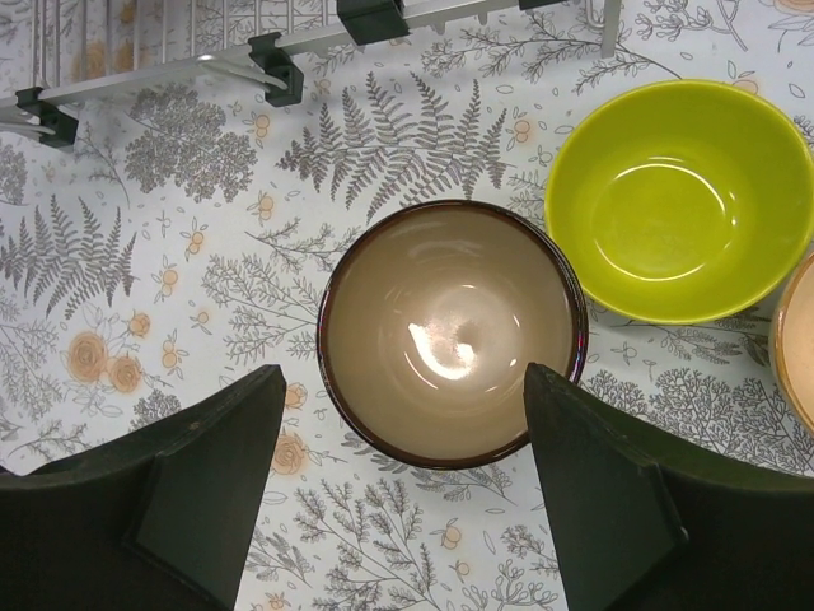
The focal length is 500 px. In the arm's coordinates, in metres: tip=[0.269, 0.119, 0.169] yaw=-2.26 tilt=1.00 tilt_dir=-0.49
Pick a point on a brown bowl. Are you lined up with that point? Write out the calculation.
Brown bowl: pixel (453, 293)
Going straight down, the gripper lands at: (470, 370)
Offset right in the image ≈ -0.008 m
Offset up in the image ≈ 0.038 m
Image right, in the arm's axes = (cos(yaw), sin(yaw)) = (cos(-2.26), sin(-2.26)) = (-0.636, -0.772)
Image up, in the arm's axes = (-sin(yaw), cos(yaw)) = (0.772, -0.636)
Move = offset right × image right + offset up × image up = -0.008 × (-0.636, -0.772) + 0.038 × (0.772, -0.636) = (0.034, -0.018) m
Target = tip + move = (0.269, 0.119) + (0.034, -0.018) = (0.303, 0.101) m
Distance to move = √(0.034² + (-0.018)²) = 0.038 m
Lined up (within 0.02 m)? 0.038 ≥ 0.02, so no
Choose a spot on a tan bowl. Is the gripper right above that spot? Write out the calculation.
Tan bowl: pixel (793, 325)
Going straight down, the gripper lands at: (470, 370)
Offset right in the image ≈ 0.136 m
Offset up in the image ≈ 0.019 m
Image right, in the arm's axes = (cos(yaw), sin(yaw)) = (cos(-2.26), sin(-2.26)) = (-0.636, -0.772)
Image up, in the arm's axes = (-sin(yaw), cos(yaw)) = (0.772, -0.636)
Move = offset right × image right + offset up × image up = 0.136 × (-0.636, -0.772) + 0.019 × (0.772, -0.636) = (-0.072, -0.117) m
Target = tip + move = (0.269, 0.119) + (-0.072, -0.117) = (0.197, 0.002) m
Distance to move = √((-0.072)² + (-0.117)²) = 0.137 m
Lined up (within 0.02 m)? 0.137 ≥ 0.02, so no
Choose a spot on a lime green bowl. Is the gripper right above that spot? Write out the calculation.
Lime green bowl: pixel (679, 197)
Going straight down, the gripper lands at: (470, 370)
Offset right in the image ≈ 0.106 m
Offset up in the image ≈ 0.090 m
Image right, in the arm's axes = (cos(yaw), sin(yaw)) = (cos(-2.26), sin(-2.26)) = (-0.636, -0.772)
Image up, in the arm's axes = (-sin(yaw), cos(yaw)) = (0.772, -0.636)
Move = offset right × image right + offset up × image up = 0.106 × (-0.636, -0.772) + 0.090 × (0.772, -0.636) = (0.002, -0.139) m
Target = tip + move = (0.269, 0.119) + (0.002, -0.139) = (0.271, -0.020) m
Distance to move = √(0.002² + (-0.139)²) = 0.139 m
Lined up (within 0.02 m)? 0.139 ≥ 0.02, so no
